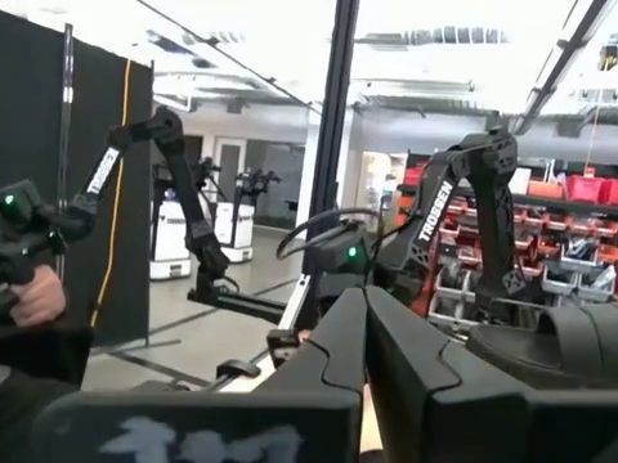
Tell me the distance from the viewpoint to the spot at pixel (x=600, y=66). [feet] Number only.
11.1
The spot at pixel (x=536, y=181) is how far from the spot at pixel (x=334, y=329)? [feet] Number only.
7.8
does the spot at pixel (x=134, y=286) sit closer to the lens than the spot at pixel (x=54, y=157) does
No.
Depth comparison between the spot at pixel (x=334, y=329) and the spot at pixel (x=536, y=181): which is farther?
spot at pixel (x=536, y=181)
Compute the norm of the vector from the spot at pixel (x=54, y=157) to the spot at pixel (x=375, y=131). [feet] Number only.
10.5
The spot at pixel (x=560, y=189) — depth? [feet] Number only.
6.7
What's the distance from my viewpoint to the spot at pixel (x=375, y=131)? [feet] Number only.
14.8
